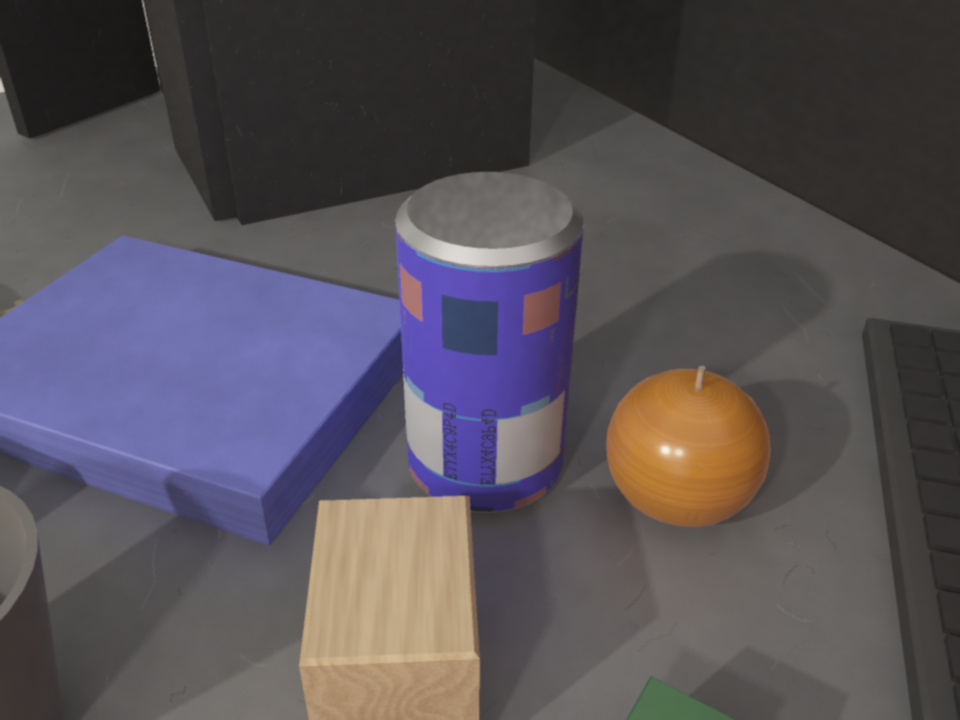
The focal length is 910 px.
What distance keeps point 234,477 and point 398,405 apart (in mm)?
98

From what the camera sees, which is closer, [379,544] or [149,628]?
[379,544]

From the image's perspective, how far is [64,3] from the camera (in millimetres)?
643

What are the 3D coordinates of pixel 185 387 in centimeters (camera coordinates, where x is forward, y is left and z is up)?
(38.7, 12.6, -1.2)

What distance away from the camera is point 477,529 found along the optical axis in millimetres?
360

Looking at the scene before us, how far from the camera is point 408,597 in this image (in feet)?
0.874

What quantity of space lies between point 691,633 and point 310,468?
0.526 ft

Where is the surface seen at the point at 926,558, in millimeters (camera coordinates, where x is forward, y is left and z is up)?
(332, -163, -73)

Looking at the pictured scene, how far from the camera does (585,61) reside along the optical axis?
2.728ft

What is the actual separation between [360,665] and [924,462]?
0.248m

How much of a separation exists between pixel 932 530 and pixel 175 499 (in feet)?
0.950

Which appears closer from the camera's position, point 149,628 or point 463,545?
point 463,545

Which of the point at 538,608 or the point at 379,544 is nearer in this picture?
the point at 379,544

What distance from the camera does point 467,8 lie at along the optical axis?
1.799 feet

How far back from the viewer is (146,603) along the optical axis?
12.97 inches

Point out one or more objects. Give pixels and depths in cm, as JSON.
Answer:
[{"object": "box", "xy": [194, 381], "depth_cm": 39.1}]

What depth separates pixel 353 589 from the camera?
26.9 centimetres

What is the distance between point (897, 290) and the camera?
0.506 metres
